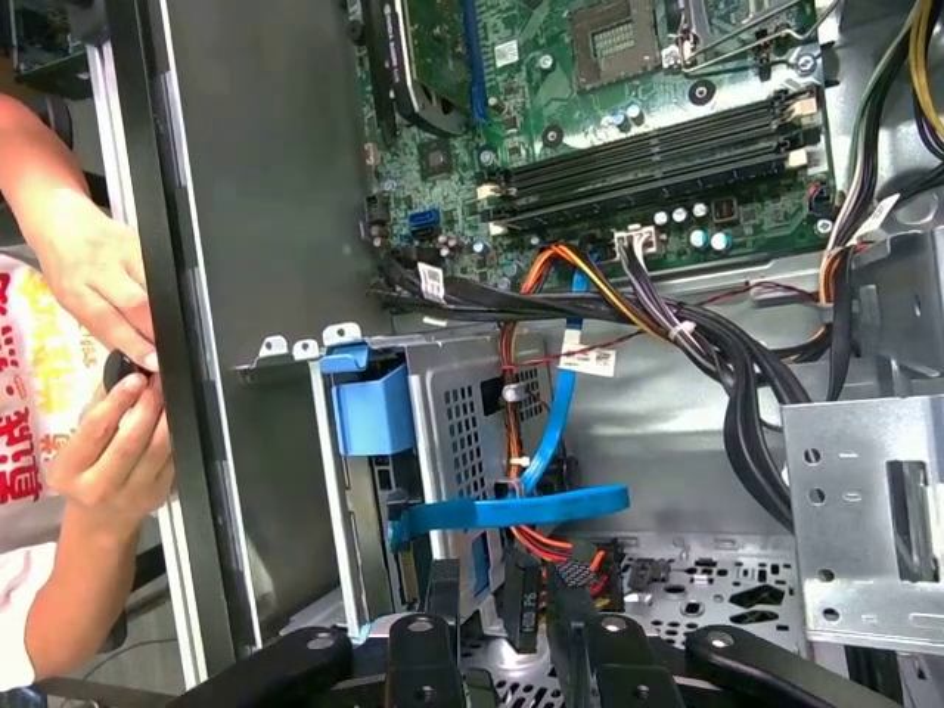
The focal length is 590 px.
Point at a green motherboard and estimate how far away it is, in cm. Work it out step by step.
Location: (575, 92)
Opposite edges: (368, 143), (823, 143)
Size in the image = 823 - 368 = 455 px
Real size ~ 24.4 cm
Distance = focal length * real size / size in the image = 590 * 24.4 / 455 = 31.6 cm
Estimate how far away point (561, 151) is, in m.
0.31
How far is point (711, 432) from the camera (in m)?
0.30
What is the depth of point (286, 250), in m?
0.29
